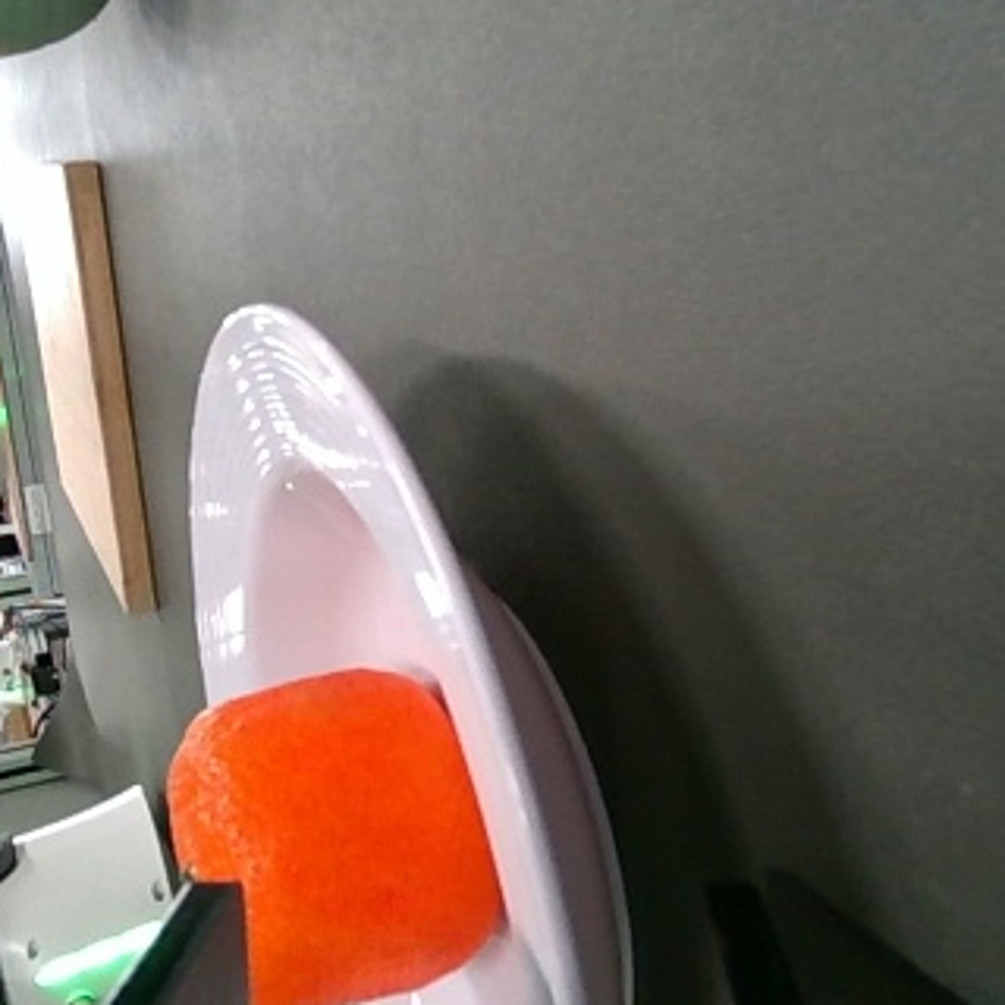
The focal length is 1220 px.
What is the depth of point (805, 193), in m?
0.127
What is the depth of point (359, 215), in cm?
25.5
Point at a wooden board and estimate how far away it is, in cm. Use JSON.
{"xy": [61, 205], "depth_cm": 60.7}
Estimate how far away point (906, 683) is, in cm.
12.4
